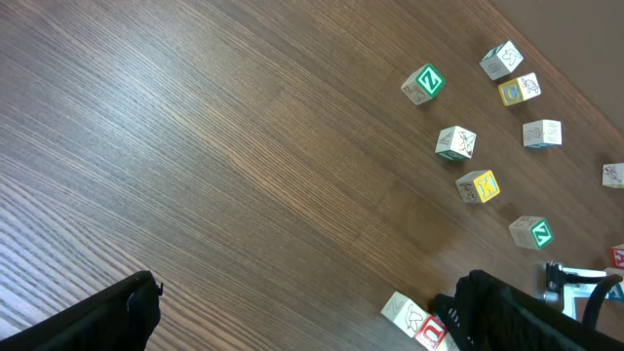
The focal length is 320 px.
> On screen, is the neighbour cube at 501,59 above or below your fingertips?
The neighbour cube at 501,59 appears above the fingertips in the image.
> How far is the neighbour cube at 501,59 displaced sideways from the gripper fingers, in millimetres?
Maybe 232 mm to the right.
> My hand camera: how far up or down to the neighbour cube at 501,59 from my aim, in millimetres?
That's 31 mm up, gripper frame.
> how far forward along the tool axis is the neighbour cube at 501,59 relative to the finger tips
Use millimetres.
The neighbour cube at 501,59: 338 mm.
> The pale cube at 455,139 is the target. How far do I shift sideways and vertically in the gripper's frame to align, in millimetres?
The gripper should go 163 mm to the right and 48 mm down.
